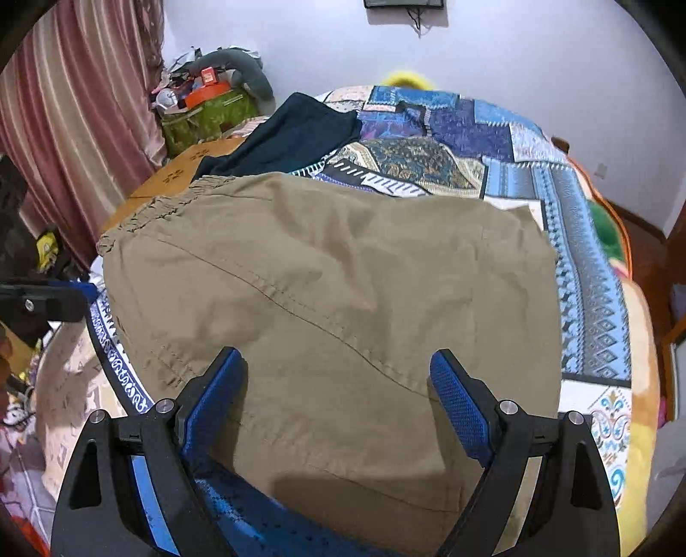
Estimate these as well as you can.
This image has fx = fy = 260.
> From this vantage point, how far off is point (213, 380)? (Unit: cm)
8.4
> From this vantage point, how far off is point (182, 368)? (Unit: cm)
10.8
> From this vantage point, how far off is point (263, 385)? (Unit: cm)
10.7
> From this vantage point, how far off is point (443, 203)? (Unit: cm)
26.0
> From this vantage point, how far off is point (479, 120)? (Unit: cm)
45.3
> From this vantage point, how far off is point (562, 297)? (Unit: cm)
17.0
